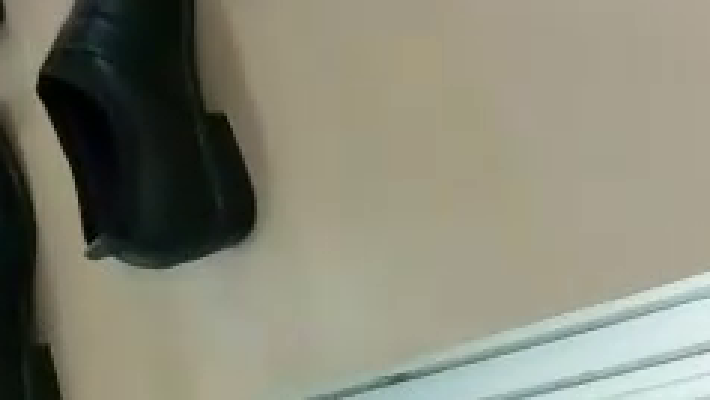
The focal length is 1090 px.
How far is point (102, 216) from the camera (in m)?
0.616
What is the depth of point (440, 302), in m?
0.543
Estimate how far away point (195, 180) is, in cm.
60.5
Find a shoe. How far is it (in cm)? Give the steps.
Position in the image: (159, 174)
Endpoints: (41, 77), (193, 36)
Span in pixels = sqrt((193 - 41)^2 + (77 - 36)^2) = 157 px
Actual span ≈ 9.2 cm
Depth = focal length * actual span / span in pixels = 1090 * 9.2 / 157 = 63.9 cm
